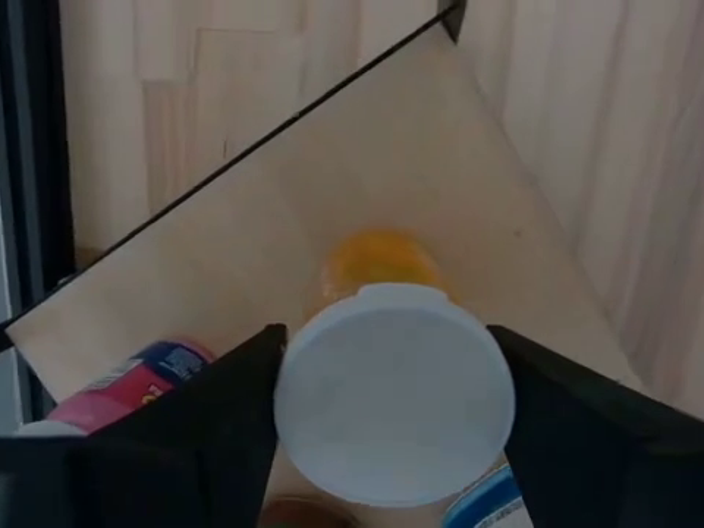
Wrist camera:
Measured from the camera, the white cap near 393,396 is 3.4 inches away.
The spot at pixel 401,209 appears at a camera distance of 5.9 inches.
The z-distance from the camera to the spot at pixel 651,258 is 7.2 inches.
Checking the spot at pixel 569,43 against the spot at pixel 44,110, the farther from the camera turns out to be the spot at pixel 44,110.
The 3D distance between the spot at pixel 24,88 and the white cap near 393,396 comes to 8.1 inches.
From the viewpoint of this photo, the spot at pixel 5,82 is 7.7 inches away.
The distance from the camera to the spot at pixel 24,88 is 7.7 inches.
